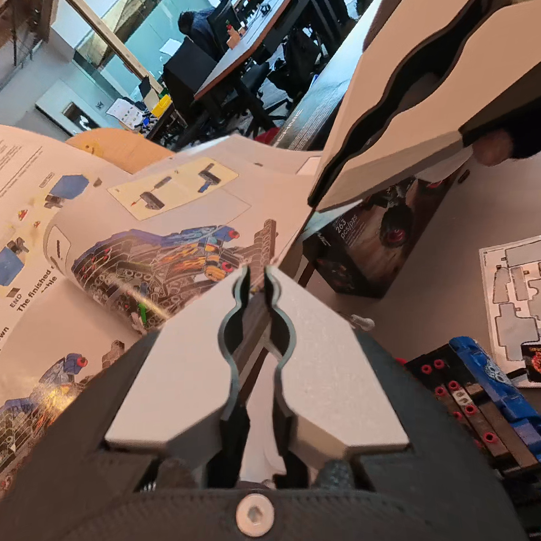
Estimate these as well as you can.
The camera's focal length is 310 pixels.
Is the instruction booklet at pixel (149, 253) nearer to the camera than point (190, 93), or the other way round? The instruction booklet at pixel (149, 253)
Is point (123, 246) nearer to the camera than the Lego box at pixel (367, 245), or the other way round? Point (123, 246)
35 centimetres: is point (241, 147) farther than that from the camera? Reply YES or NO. NO
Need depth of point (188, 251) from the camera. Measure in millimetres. 173 millimetres
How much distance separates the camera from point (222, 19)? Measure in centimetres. 364.4 centimetres
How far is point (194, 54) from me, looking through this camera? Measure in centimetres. 302.6 centimetres
